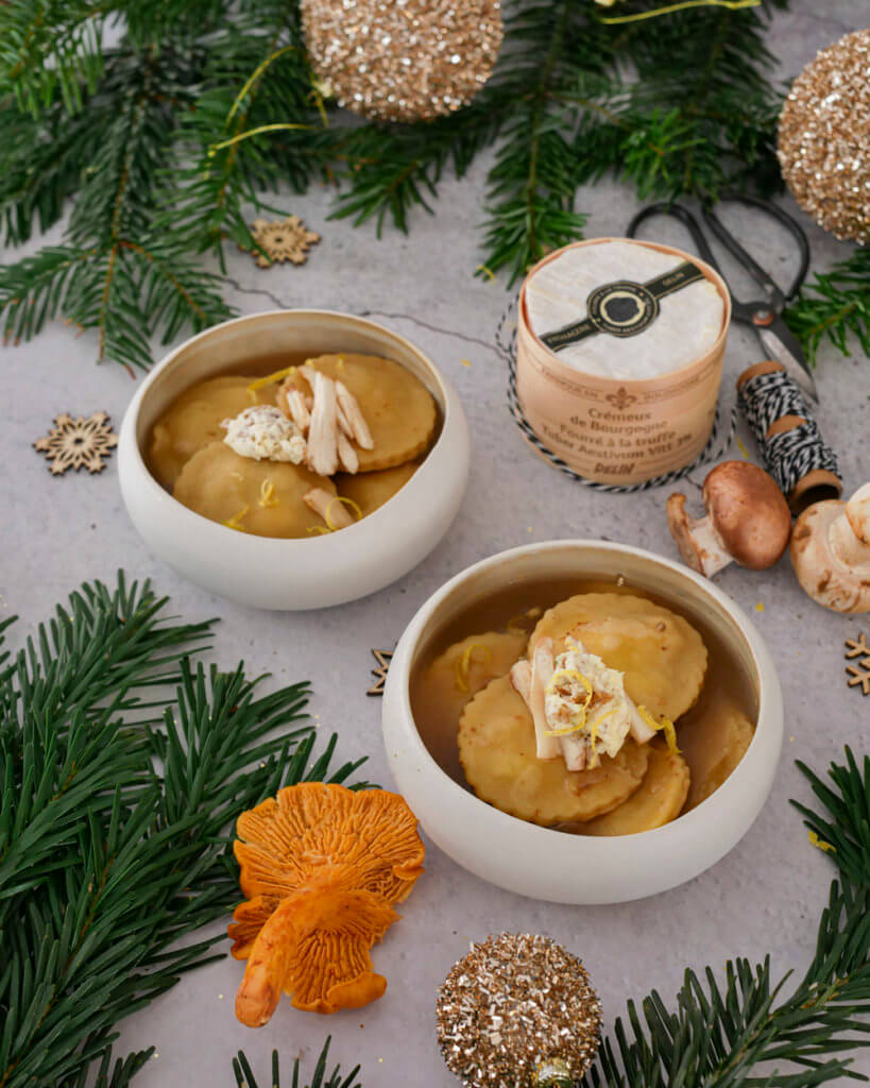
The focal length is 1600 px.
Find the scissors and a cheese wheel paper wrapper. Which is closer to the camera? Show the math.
Scissors: pixel (772, 291), depth: about 66.5 cm
Cheese wheel paper wrapper: pixel (621, 356), depth: about 59.4 cm
Depths: 59.4 < 66.5
Closer to the camera: cheese wheel paper wrapper
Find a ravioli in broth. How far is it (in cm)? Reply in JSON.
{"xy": [623, 656], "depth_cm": 52.4}
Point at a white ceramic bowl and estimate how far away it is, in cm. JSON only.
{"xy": [562, 851], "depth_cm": 48.8}
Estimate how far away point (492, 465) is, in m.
0.64
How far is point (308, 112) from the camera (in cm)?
73.5
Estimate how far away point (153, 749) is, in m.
0.55
